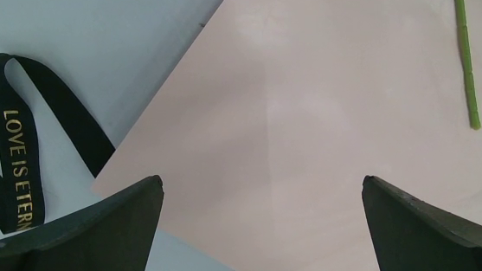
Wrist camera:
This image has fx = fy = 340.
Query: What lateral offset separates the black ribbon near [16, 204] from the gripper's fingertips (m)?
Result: left 0.186m
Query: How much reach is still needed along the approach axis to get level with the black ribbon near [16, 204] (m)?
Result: 0.043m
